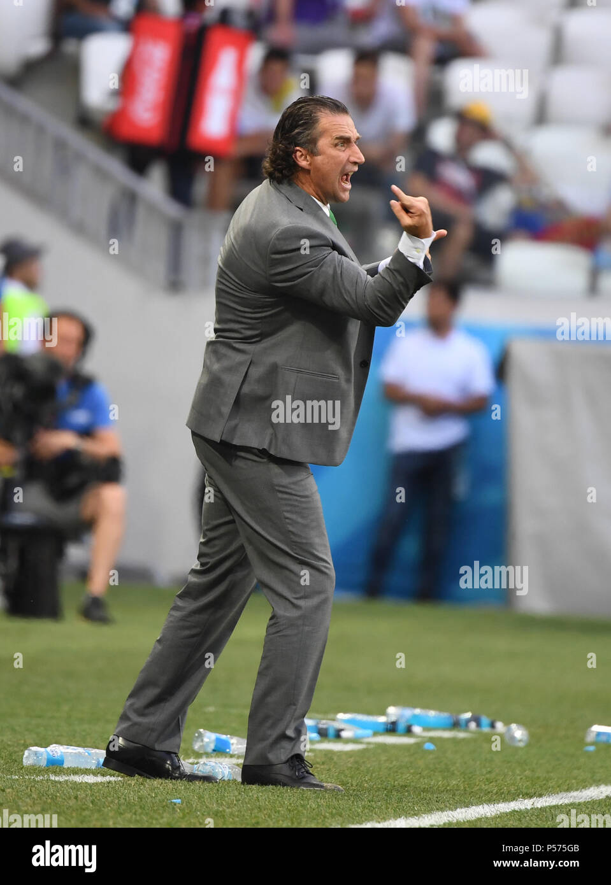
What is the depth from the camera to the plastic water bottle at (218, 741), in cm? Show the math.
Opposite edges: (192, 739), (244, 751)
Physical size across the view: about 17.9 cm
Size in the image = sqrt((244 - 192)^2 + (751 - 739)^2) = 53 px
Focal length: about 1520 px
Depth = focal length * physical size / size in the image = 1520 * 17.9 / 53 = 513.4 cm
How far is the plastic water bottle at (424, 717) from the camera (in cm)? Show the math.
Opposite edges: (387, 718), (454, 720)
Physical size across the view: about 25.8 cm
Size in the image = sqrt((454 - 387)^2 + (720 - 718)^2) = 67 px
Depth = focal length * physical size / size in the image = 1520 * 25.8 / 67 = 585.3 cm
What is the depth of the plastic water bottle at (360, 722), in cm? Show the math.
Opposite edges: (336, 720), (389, 725)
Physical size across the view: about 20.3 cm
Size in the image = sqrt((389 - 336)^2 + (725 - 720)^2) = 53 px
Depth = focal length * physical size / size in the image = 1520 * 20.3 / 53 = 582.2 cm
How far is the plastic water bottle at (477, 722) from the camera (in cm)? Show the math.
Opposite edges: (455, 721), (503, 724)
Physical size across the view: about 18.7 cm
Size in the image = sqrt((503 - 455)^2 + (724 - 721)^2) = 48 px
Depth = focal length * physical size / size in the image = 1520 * 18.7 / 48 = 592.2 cm
